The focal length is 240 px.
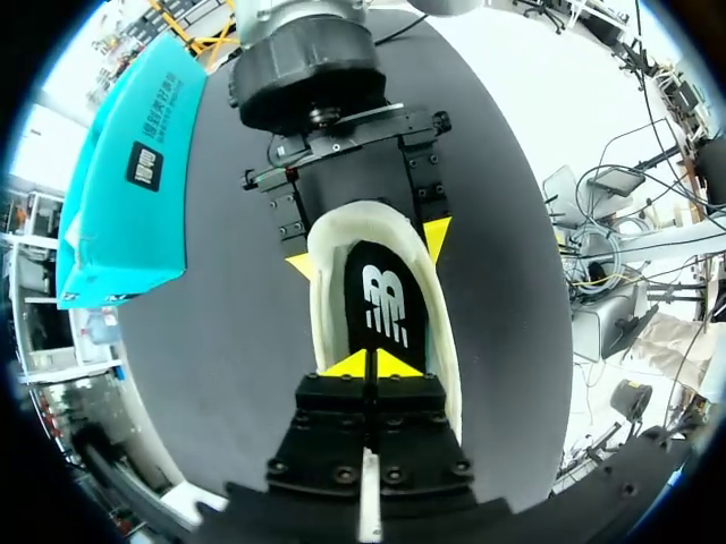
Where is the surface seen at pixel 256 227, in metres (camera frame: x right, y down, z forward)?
(-0.113, -0.041, 0.223)

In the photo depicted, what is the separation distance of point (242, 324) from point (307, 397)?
0.596 feet

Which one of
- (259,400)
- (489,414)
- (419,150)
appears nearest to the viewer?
(419,150)

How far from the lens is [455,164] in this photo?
0.668ft

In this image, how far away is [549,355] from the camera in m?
0.180

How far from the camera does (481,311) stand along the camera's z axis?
7.57 inches

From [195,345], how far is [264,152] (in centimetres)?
24.5

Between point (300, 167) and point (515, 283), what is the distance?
8.13 inches

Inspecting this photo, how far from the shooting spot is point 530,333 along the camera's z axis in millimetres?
185

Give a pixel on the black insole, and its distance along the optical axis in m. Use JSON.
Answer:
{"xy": [385, 304], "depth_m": 0.163}

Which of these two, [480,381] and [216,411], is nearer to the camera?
[480,381]

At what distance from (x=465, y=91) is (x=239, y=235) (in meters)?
0.305

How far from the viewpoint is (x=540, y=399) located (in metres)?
0.177

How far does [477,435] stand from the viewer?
0.183 metres

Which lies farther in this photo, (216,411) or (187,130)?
(187,130)

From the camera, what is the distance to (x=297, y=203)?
15.7 cm

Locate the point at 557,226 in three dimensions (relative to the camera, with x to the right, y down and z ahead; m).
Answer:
(0.780, -0.169, 0.746)

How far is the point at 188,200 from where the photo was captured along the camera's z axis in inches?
9.51
